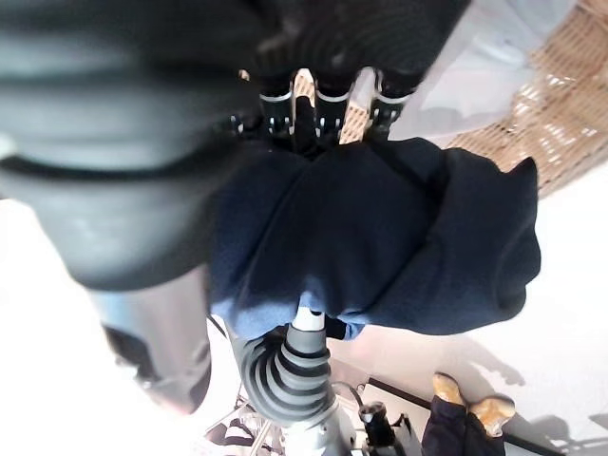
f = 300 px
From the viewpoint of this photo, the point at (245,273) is 0.110 m away.
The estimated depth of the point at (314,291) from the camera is 0.106 m.
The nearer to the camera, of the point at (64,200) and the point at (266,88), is the point at (64,200).
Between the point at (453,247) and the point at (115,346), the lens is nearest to the point at (115,346).
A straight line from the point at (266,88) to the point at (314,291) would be 0.072 m long.
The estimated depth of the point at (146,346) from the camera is 0.076 m.
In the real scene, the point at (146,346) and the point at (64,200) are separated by 0.041 m, point to point.
